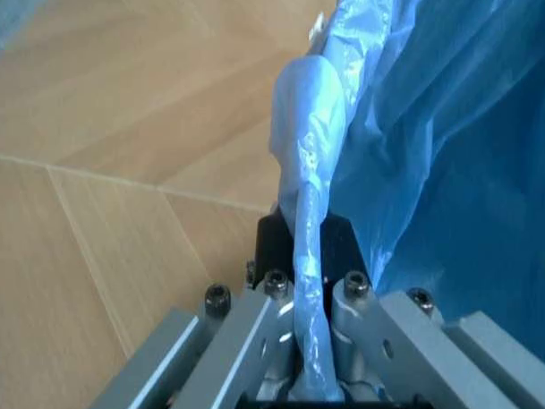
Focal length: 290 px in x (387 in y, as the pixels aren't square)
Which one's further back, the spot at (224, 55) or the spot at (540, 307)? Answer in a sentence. The spot at (224, 55) is farther.
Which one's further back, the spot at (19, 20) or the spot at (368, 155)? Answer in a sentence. The spot at (19, 20) is farther.
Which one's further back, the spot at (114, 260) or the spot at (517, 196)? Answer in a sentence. The spot at (114, 260) is farther.
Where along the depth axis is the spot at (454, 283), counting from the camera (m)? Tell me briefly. 0.218 metres.
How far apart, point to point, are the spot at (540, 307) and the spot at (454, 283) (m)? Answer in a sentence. The distance is about 0.049 metres.
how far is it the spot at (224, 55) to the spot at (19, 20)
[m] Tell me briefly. Roughly 0.465 metres.
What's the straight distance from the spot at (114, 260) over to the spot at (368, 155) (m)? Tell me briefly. Somewhere around 0.417 metres.
